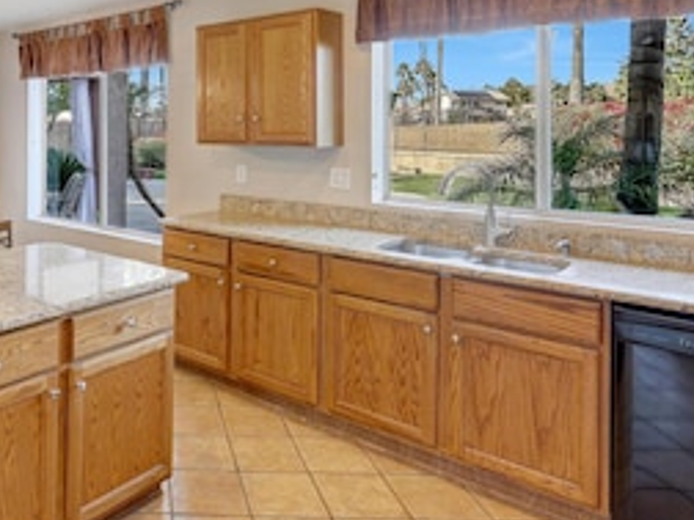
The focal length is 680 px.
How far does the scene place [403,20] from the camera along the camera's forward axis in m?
3.36

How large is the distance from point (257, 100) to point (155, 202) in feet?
5.18

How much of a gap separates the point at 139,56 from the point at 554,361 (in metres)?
3.13

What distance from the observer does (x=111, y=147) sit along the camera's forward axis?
5.06 m

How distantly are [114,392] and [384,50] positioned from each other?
2265 mm

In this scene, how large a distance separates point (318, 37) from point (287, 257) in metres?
1.14

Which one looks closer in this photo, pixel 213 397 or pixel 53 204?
pixel 213 397

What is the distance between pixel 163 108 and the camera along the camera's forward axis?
179 inches

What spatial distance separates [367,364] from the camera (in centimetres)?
318

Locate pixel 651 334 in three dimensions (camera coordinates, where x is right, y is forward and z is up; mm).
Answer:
(908, 2583, -194)

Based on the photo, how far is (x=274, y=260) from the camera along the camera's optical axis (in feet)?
11.1

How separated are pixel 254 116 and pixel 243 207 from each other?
0.64m

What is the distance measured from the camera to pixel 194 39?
410 centimetres

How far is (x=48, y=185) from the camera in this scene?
217 inches

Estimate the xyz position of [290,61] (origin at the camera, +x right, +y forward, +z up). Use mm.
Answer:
(-311, 3505, 1050)

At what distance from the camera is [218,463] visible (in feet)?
9.86

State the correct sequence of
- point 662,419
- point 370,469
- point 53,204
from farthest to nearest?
point 53,204 → point 370,469 → point 662,419

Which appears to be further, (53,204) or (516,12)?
(53,204)

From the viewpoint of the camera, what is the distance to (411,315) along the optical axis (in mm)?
3019

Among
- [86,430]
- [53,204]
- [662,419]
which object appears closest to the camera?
[86,430]

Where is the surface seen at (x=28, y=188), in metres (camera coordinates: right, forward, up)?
(-2.79, 5.49, 0.60)

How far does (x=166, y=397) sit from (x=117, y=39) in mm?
2941

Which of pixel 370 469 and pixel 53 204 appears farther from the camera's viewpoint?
pixel 53 204
